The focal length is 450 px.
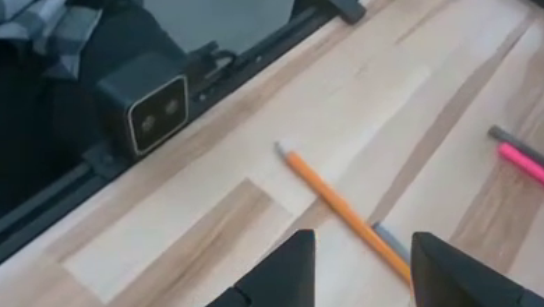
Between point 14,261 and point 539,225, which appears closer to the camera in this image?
point 14,261

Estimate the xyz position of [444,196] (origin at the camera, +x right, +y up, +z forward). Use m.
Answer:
(0.126, -0.031, 0.319)

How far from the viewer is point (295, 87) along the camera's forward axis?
1.153ft

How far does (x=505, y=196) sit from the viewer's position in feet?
1.078

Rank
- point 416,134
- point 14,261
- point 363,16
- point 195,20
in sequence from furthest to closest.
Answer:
1. point 195,20
2. point 363,16
3. point 416,134
4. point 14,261

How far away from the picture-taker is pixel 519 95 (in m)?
0.396

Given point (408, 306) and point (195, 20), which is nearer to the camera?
point (408, 306)

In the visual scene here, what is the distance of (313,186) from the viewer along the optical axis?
303 millimetres

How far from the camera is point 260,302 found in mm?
69

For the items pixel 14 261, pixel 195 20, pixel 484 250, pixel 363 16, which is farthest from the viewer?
pixel 195 20

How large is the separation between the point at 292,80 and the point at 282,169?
3.29 inches

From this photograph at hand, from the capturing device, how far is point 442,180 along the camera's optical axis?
0.326 metres

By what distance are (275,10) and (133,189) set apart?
1.402 meters

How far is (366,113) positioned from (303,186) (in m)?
0.088

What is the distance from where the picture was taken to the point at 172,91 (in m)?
0.273

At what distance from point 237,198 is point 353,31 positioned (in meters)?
0.200

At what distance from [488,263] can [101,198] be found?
253 mm

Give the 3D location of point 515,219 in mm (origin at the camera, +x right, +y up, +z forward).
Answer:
(181, -49, 317)

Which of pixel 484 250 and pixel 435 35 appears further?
pixel 435 35

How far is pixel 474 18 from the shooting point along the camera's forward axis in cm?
44.9

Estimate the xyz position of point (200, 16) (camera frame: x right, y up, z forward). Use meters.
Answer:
(-0.224, 0.438, 1.499)

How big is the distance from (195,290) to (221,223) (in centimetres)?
4.3

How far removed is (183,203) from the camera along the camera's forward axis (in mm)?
282
